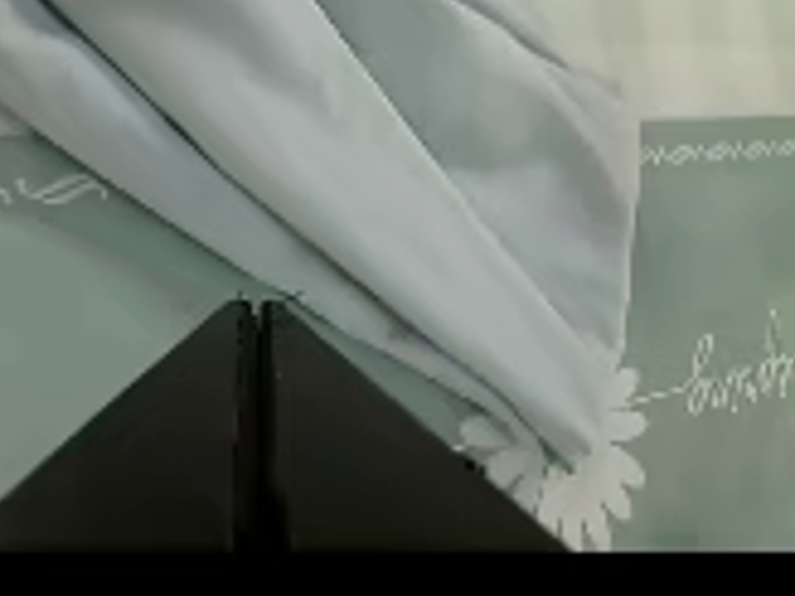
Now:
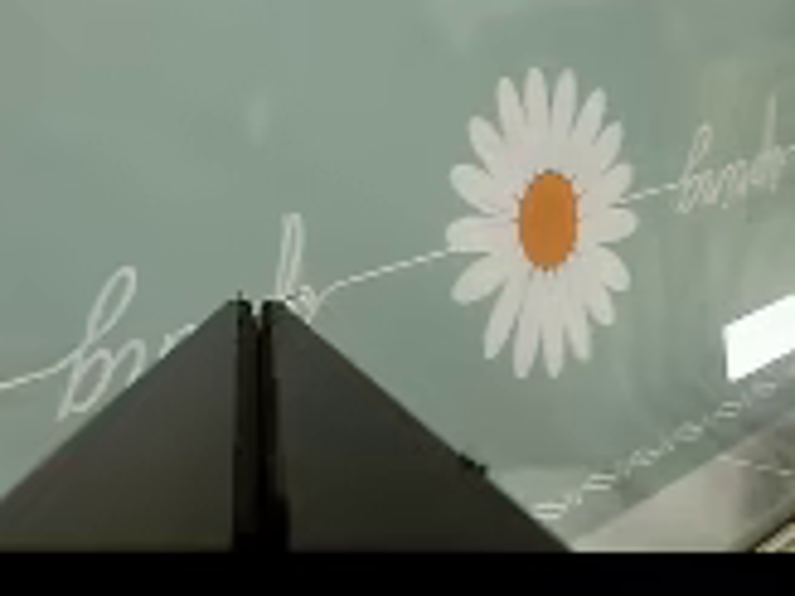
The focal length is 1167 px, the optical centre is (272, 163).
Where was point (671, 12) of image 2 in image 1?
[664, 233]
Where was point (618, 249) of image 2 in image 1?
[629, 448]
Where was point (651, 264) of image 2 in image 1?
[665, 463]
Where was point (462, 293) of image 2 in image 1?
hidden
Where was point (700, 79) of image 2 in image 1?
[698, 293]
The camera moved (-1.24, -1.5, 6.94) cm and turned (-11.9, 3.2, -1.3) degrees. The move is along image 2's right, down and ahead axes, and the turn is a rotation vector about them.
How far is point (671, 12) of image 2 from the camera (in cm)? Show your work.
In image 1: (664, 233)
Lens distortion: small
With the camera's turn undone = (664, 233) rotated by (11.9, -3.2, 1.3) degrees = (597, -2)
Shift in x = 597 - 671 = -74 px
Pixels from centre = 597 - 272 = 325 px
Depth = (focal length * move right - pixels from centre * move ahead) / shift = (1167 * (-1.24) - 325 * 6.94) / (-74) = (-1447.08 - 2255.5) / (-74) = -3702.58 / (-74) = 50.0 cm
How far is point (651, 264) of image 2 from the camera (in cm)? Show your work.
In image 1: (665, 463)
Lens distortion: small
With the camera's turn undone = (665, 463) rotated by (11.9, -3.2, 1.3) degrees = (579, 219)
Shift in x = 579 - 651 = -72 px
Pixels from centre = 579 - 272 = 307 px
Depth = (focal length * move right - pixels from centre * move ahead) / shift = (1167 * (-1.24) - 307 * 6.94) / (-72) = (-1447.08 - 2130.58) / (-72) = -3577.66 / (-72) = 49.7 cm
